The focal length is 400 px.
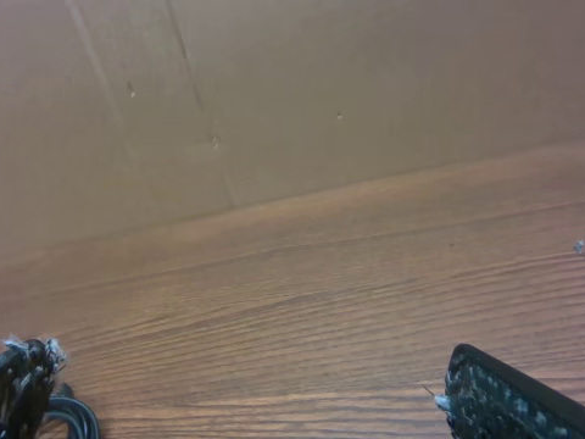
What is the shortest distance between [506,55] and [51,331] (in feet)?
2.218

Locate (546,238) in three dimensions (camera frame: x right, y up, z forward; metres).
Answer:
(0.243, -0.018, 0.402)

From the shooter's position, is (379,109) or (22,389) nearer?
(22,389)

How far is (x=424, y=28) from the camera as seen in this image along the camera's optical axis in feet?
1.723

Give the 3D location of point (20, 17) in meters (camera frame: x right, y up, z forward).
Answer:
(-0.392, 0.291, 0.530)

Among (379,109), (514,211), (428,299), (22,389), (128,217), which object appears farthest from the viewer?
(128,217)

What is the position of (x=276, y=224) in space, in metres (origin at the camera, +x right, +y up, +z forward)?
(-0.025, -0.008, 0.564)

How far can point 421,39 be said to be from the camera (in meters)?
0.531

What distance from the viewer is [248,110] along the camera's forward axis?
582 mm

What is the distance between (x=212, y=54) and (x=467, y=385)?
55.1cm

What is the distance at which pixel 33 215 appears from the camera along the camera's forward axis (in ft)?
2.228

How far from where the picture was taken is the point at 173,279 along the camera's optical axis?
496mm

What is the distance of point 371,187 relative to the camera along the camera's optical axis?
598mm

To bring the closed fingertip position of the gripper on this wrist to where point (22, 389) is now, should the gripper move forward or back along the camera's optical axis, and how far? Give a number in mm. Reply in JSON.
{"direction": "back", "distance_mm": 19}

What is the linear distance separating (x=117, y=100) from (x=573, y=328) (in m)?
0.605

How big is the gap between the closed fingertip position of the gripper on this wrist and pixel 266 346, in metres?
0.274

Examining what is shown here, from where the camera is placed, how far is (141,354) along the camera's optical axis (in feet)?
1.261

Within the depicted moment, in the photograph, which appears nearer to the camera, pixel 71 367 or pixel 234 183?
pixel 71 367

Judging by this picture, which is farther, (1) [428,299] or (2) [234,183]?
(2) [234,183]

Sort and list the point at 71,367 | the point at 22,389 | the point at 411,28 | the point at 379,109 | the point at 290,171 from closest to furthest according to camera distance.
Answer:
the point at 22,389
the point at 71,367
the point at 411,28
the point at 379,109
the point at 290,171

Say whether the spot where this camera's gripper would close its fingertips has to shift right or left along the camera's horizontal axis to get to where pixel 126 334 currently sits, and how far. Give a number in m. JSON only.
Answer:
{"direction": "left", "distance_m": 0.173}

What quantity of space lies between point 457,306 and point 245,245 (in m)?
0.277

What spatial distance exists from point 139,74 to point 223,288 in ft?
1.131

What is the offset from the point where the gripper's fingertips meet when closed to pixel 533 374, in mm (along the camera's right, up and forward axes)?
(169, -70, 184)

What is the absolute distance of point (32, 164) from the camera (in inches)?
24.92

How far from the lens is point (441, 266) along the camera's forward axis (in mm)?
400
